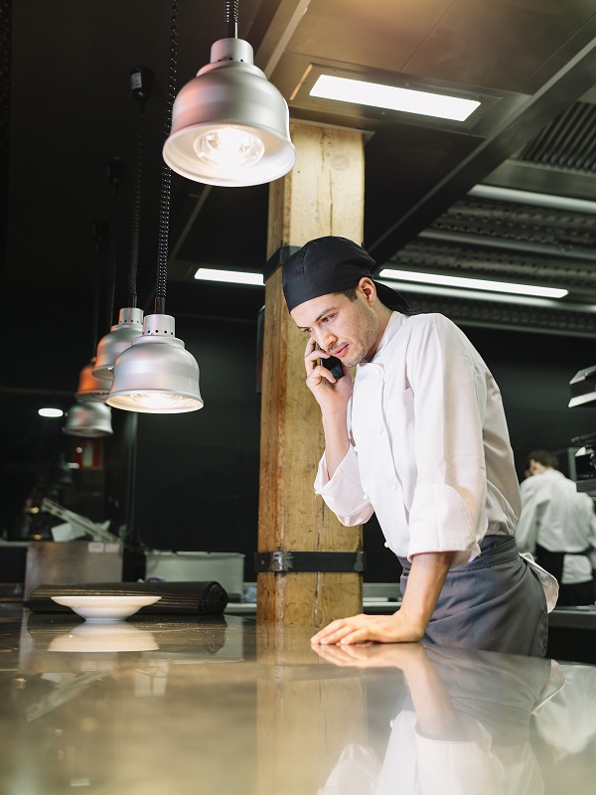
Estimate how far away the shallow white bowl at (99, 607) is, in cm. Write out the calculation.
Opposite edges: (50, 597), (161, 597)
Physical span ≈ 27.1 cm
Span in pixels = 161 - 50 = 111 px
Focal length ≈ 810 px
Depth = focal length × physical span / span in pixels = 810 × 27.1 / 111 = 197.8 cm
